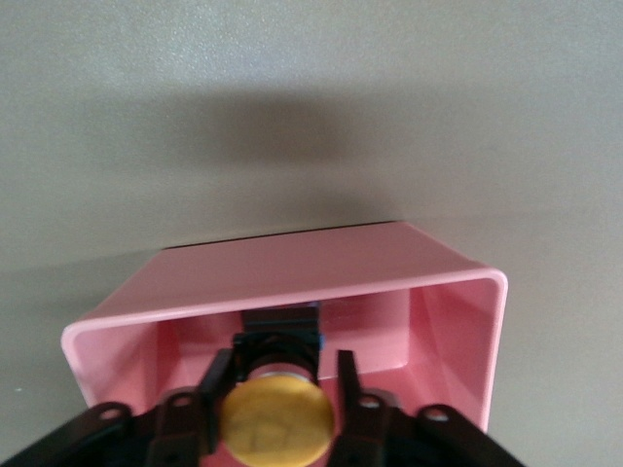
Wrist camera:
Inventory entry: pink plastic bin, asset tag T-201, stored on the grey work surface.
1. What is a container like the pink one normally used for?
It is normally used for holding or storing items.
2. I want to know how far pixel column 303, row 304 is from the pink bin at column 457, row 332. Give it in cm.
6.7
3. Answer this for the image: the spot at column 276, row 419 closer to the camera than the pink bin at column 457, row 332? Answer yes or no.
yes
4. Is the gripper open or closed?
Open
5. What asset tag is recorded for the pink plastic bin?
The recorded asset tag is T-201.
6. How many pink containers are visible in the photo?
One
7. distance from camera to pixel column 495, row 428, in cm?
25.6
